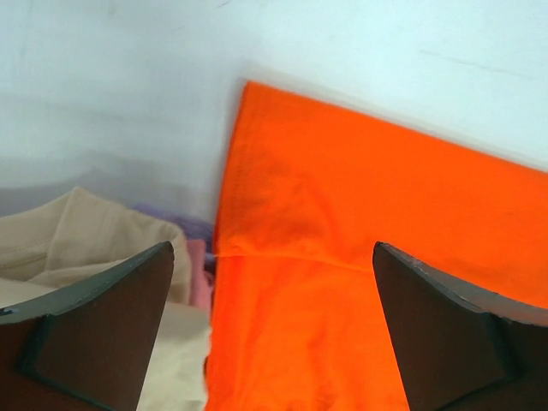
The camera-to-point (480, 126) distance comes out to 26.6 cm.
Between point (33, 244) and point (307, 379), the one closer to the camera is point (33, 244).
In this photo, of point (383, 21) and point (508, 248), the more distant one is point (508, 248).
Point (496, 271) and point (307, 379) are 19.9 cm apart.
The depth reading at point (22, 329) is 6.1 cm.
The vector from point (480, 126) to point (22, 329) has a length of 30.9 cm.
